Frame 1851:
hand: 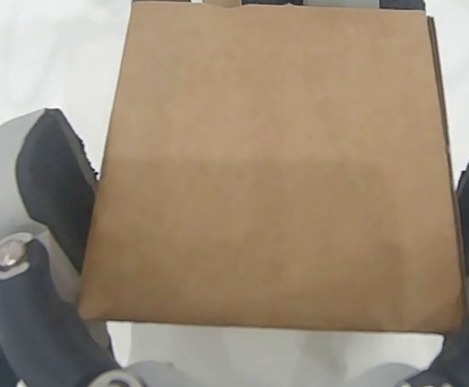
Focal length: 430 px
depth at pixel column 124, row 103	10.4 centimeters
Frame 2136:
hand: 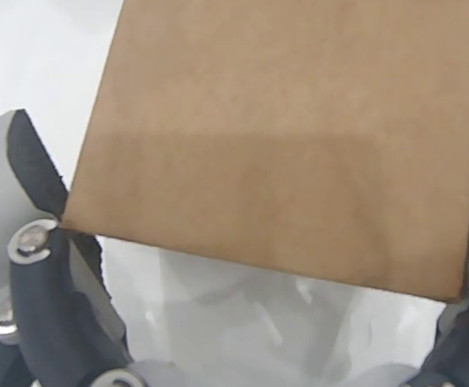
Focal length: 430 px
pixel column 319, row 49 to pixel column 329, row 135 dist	2.0 centimeters
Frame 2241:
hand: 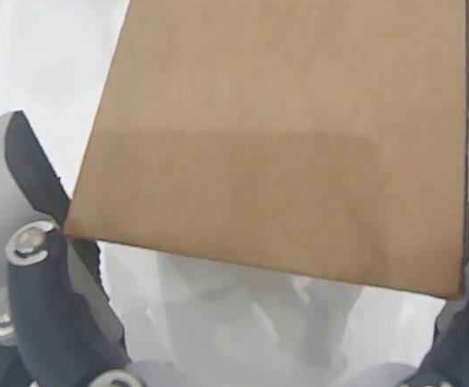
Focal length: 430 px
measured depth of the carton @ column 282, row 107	9.1 centimeters
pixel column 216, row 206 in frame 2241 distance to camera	8.9 centimeters
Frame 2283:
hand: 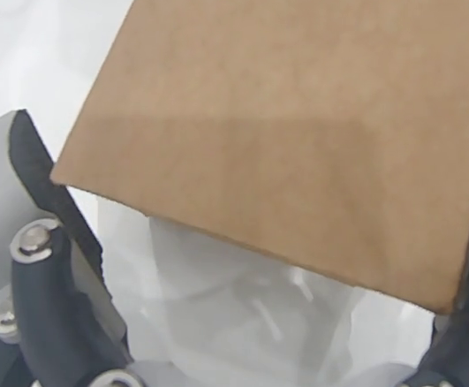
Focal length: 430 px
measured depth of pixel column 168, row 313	15.8 centimeters
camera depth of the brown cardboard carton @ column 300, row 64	8.6 centimeters
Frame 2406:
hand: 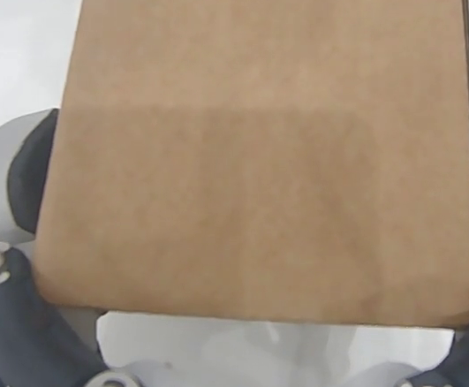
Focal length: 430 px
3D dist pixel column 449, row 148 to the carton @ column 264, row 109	3.7 centimeters
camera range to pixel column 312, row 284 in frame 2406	7.7 centimeters
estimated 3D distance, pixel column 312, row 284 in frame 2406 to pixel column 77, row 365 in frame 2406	3.9 centimeters
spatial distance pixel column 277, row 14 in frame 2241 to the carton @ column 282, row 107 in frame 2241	2.4 centimeters
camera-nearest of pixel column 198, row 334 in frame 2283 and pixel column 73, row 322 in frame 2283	pixel column 73, row 322 in frame 2283
